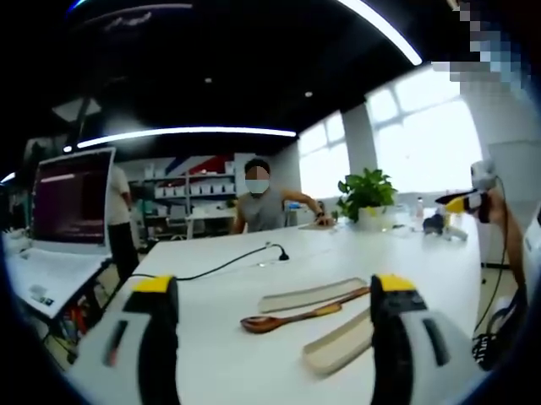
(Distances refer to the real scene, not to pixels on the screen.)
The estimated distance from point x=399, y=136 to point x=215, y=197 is 4.49 meters.
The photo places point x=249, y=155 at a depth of 5.29 meters.
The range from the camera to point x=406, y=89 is 1.65 meters.
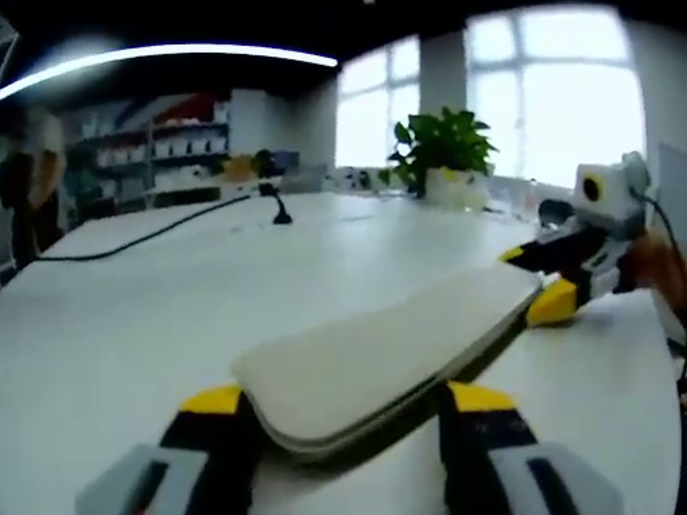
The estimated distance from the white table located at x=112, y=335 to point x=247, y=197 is 0.36 meters.
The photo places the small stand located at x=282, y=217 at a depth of 0.51 meters.
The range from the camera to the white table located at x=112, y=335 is 0.15 meters.
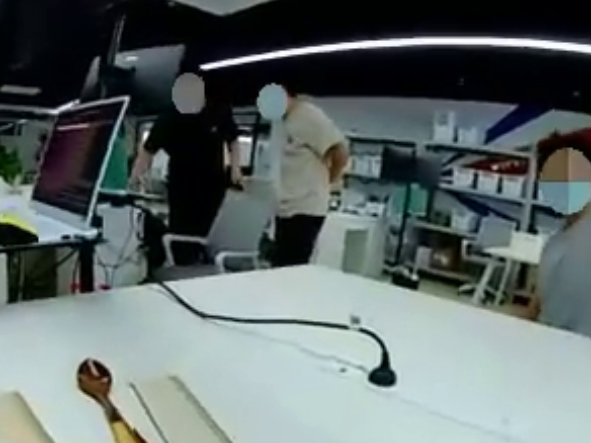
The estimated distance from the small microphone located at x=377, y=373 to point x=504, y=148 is 4.72 meters.
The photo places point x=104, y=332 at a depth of 0.55 meters.
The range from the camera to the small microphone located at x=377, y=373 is 0.50 meters.
